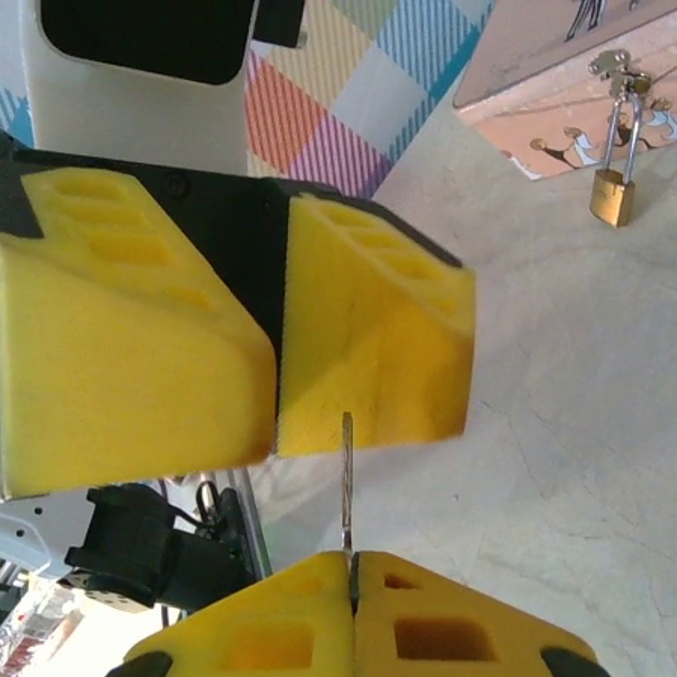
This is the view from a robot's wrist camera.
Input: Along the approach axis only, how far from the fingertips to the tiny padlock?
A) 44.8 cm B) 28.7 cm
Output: B)
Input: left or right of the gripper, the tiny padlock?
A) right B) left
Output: A)
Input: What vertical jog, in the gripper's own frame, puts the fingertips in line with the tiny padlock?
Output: up: 1.2 cm
